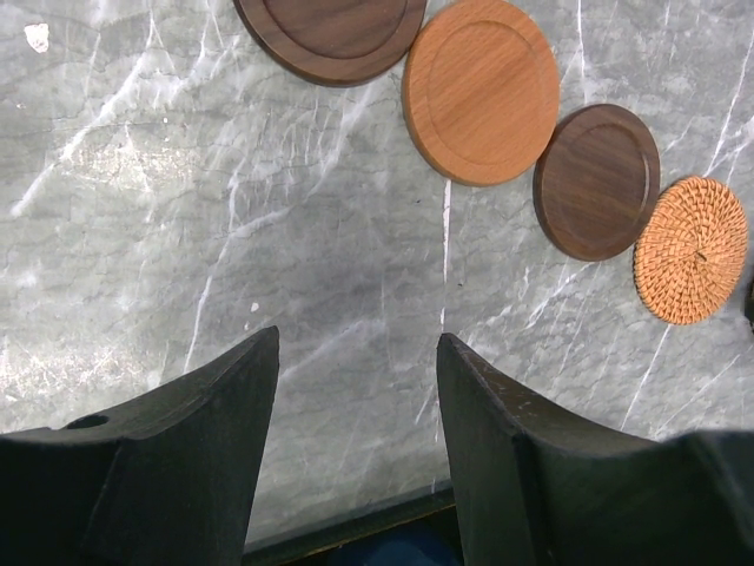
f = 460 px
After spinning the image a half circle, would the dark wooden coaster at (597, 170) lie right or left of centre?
left

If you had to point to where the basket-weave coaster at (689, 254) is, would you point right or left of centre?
right

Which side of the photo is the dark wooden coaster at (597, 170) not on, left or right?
left

